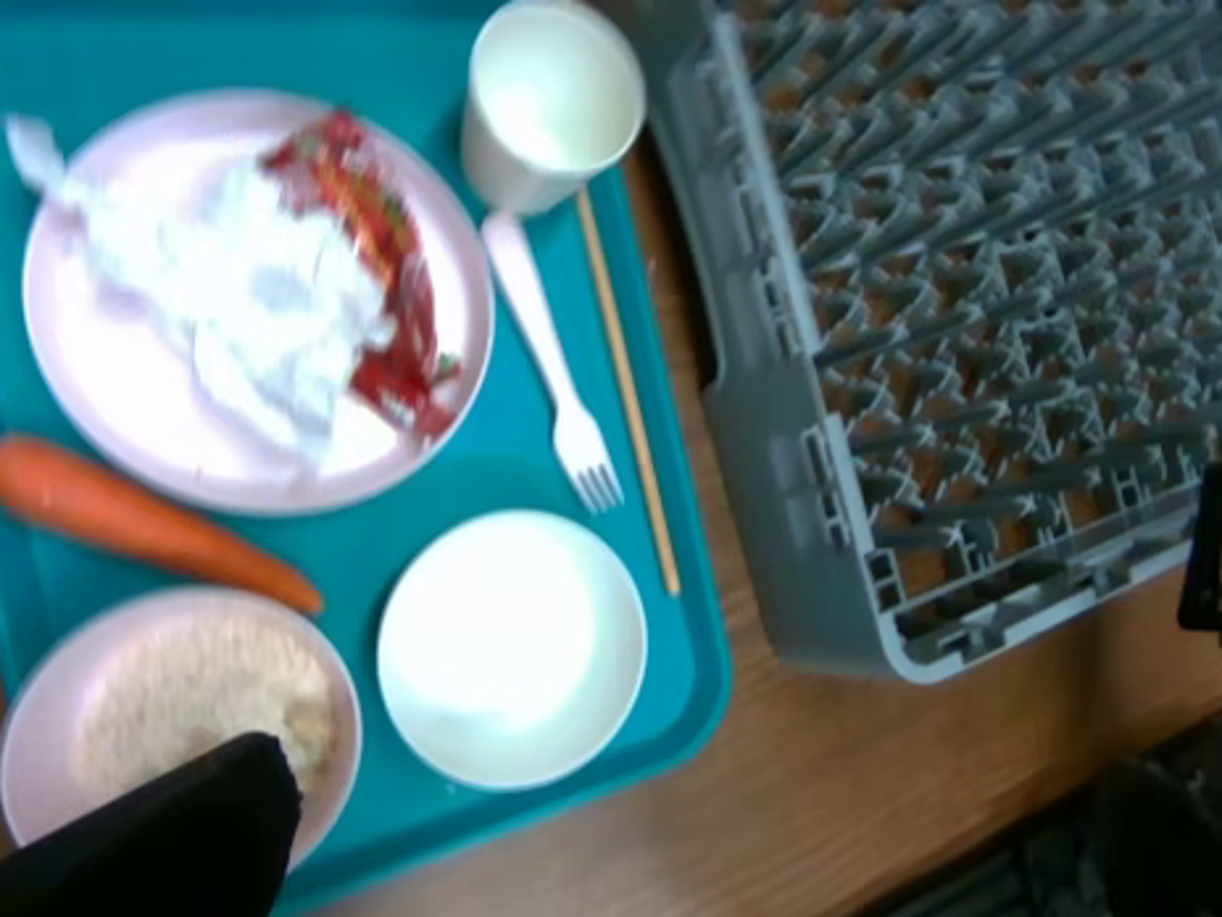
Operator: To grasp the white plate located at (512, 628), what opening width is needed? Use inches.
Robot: 4.7 in.
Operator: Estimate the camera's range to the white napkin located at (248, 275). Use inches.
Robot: 13.7 in.
